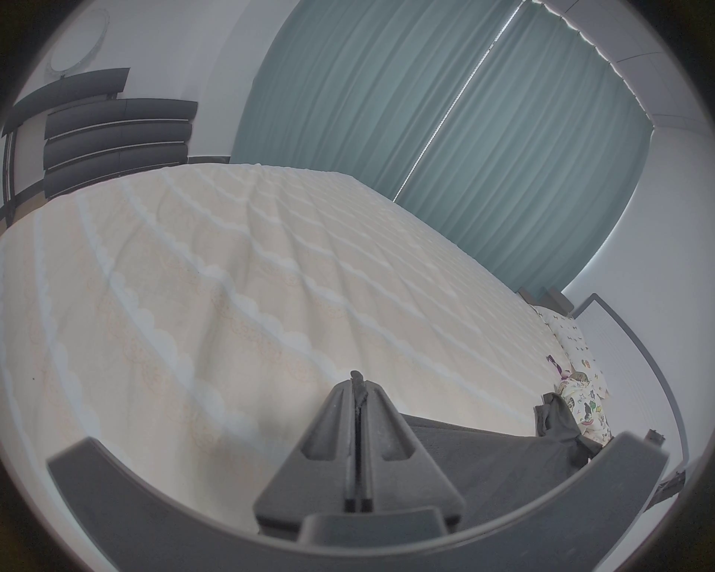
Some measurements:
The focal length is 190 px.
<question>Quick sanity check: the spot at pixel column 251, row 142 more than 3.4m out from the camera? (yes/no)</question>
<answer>No</answer>
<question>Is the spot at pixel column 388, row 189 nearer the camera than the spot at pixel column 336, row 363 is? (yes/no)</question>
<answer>No</answer>
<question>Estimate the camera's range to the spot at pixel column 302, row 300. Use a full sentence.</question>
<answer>The depth at the spot at pixel column 302, row 300 is 0.192m.</answer>
